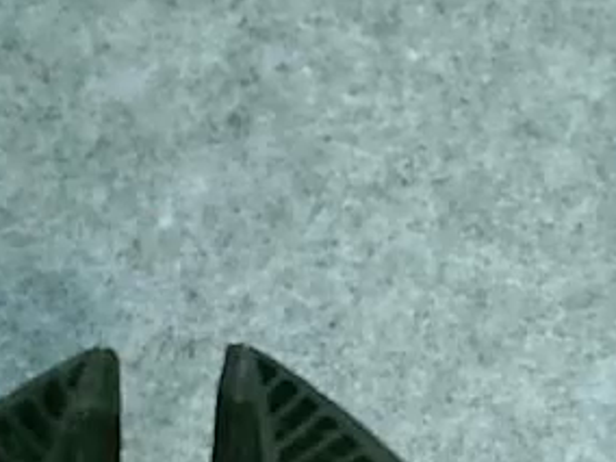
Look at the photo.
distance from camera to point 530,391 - 18.7 centimeters.
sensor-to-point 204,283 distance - 16.2 centimeters.
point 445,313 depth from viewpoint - 18.1 centimeters.
